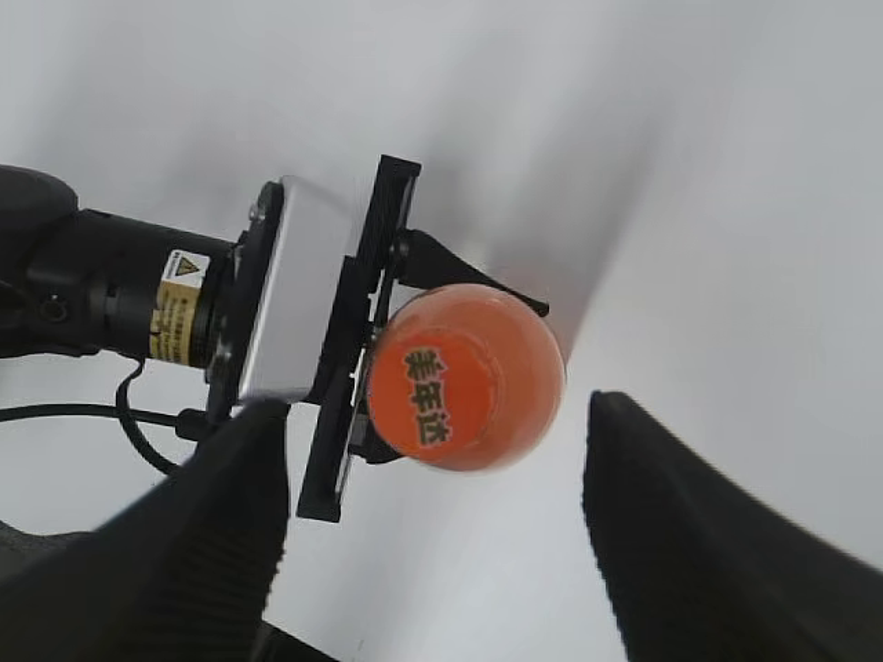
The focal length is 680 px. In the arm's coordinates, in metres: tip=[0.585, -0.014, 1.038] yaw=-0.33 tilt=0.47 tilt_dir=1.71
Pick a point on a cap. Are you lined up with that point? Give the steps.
Cap: at (431, 388)
Spot straight below the gripper: (465, 418)
Error right in the image ≈ -0.007 m
Error up in the image ≈ 0.006 m
Image right, in the arm's axes = (cos(yaw), sin(yaw)) = (cos(-0.33), sin(-0.33)) = (0.946, -0.324)
Image up, in the arm's axes = (-sin(yaw), cos(yaw)) = (0.324, 0.946)
Move = error right × image right + error up × image up = -0.007 × (0.946, -0.324) + 0.006 × (0.324, 0.946) = (-0.005, 0.008) m
New position = tip + move = (0.585, -0.014) + (-0.005, 0.008) = (0.580, -0.006) m
Length of the move = √((-0.005)² + 0.008²) = 0.009 m
Lined up (within 0.02 m)? 0.009 < 0.02, so yes
